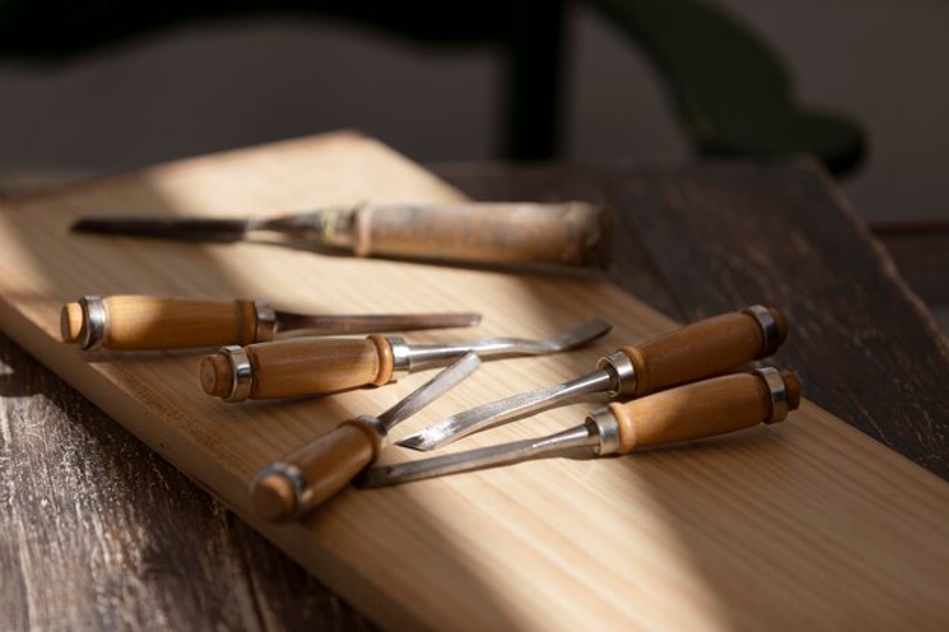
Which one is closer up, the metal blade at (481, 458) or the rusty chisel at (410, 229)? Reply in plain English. Comparing the metal blade at (481, 458) and the rusty chisel at (410, 229), the smaller distance from the camera belongs to the metal blade.
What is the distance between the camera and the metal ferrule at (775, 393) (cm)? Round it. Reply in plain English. Seen from the camera, the metal ferrule at (775, 393) lies at a depth of 102 cm.
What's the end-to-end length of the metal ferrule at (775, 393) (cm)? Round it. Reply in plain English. A ruler laid along the metal ferrule at (775, 393) would read about 2 cm.
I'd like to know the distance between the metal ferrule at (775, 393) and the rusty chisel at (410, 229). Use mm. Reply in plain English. Going straight from the metal ferrule at (775, 393) to the rusty chisel at (410, 229) covers 254 mm.
